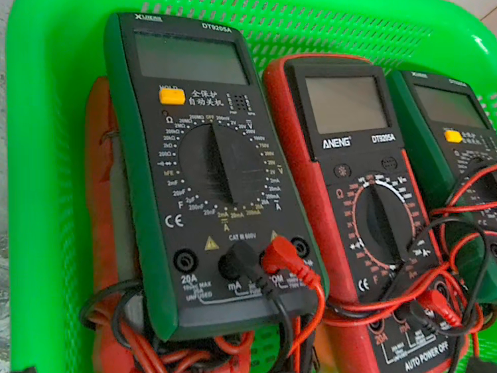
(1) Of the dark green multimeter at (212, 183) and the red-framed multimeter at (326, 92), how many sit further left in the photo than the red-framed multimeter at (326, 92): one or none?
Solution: one
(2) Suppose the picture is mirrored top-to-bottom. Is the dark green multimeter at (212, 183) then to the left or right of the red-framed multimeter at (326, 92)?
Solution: left
